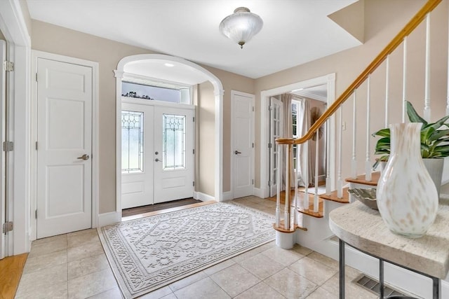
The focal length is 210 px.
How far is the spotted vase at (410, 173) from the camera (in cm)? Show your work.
Edge pixels: (401, 123), (410, 237)
Physical span ≈ 35.6 cm
Apparent span = √((410 − 401)² + (237 − 123)²) = 114 px
Depth = focal length × physical span / apparent span = 210 × 35.6 / 114 = 65.6 cm
